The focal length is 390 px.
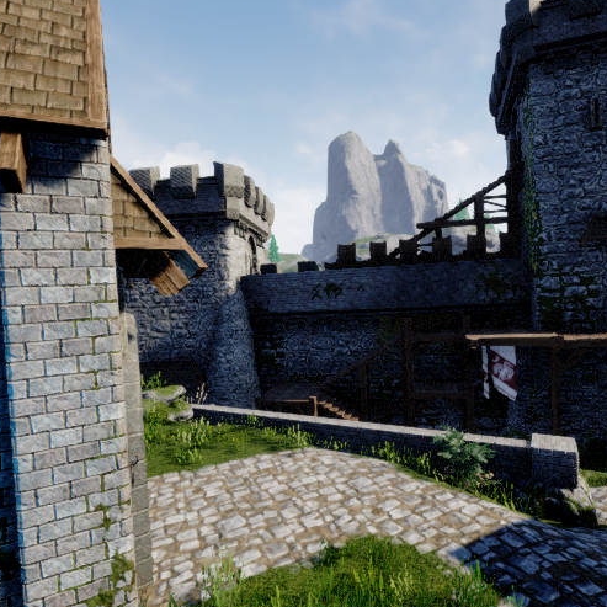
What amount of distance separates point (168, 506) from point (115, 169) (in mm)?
6505

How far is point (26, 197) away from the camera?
13.8 feet

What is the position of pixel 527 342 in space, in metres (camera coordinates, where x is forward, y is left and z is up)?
(17.21, -10.30, -1.81)

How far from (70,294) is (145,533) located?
149 inches

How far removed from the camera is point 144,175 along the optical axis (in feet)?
80.4

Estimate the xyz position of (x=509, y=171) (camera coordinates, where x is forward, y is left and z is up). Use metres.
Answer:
(22.99, -12.62, 8.04)

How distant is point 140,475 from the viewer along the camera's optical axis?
5.94m

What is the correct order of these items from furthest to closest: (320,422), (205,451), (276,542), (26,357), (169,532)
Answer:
(320,422) > (205,451) > (169,532) > (276,542) > (26,357)

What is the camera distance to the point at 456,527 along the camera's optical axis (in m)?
6.58

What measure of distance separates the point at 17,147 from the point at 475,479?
10.0 m

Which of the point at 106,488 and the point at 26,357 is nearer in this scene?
the point at 26,357

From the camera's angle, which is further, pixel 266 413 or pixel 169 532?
pixel 266 413

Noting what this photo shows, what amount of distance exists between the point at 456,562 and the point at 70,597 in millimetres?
4998

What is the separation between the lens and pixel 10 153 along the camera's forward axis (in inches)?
149

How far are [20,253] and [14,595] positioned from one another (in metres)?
3.52

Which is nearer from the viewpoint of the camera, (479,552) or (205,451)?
(479,552)

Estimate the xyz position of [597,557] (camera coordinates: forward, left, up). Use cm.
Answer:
(594, -471, -405)

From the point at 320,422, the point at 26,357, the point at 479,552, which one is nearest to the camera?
the point at 26,357

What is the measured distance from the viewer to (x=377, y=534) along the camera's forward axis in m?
6.61

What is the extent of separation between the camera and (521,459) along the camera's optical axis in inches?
381

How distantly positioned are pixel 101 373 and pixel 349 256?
72.2 ft

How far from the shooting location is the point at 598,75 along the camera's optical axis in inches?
714

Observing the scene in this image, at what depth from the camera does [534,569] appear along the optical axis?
5.45m
